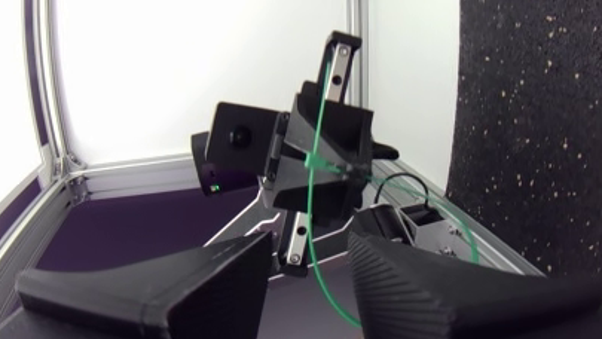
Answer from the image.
Q1. Tell me how far into the scene the point at (526, 89) sits, measured from the camera.
A1. In this image, the depth of the point at (526, 89) is roughly 32.0 centimeters.

Q2. Which is at less depth: the point at (124, 141) or the point at (544, 171)?
A2. Weighing the point at (124, 141) against the point at (544, 171) for camera distance, the nearer is the point at (544, 171).

Q3. Which is the far one, the point at (393, 207) or the point at (171, 14)?
A3. From the camera's viewpoint, the farther of the point at (393, 207) and the point at (171, 14) is the point at (171, 14).

Q4. Quick one: depth of the point at (315, 36)?
A4. The point at (315, 36) is at a depth of 75.1 centimeters.

Q5. Say the depth of the point at (254, 31).
A5. In camera coordinates, the point at (254, 31) has a depth of 71.8 centimeters.

Q6. Now find how far the point at (315, 36) is from the point at (544, 171).
A6. Straight-line distance, the point at (544, 171) to the point at (315, 36): 59.4 centimeters.

Q7. Distance from the point at (171, 14) to the point at (526, 89)?
A7. The Euclidean distance from the point at (526, 89) to the point at (171, 14) measures 69.7 centimeters.

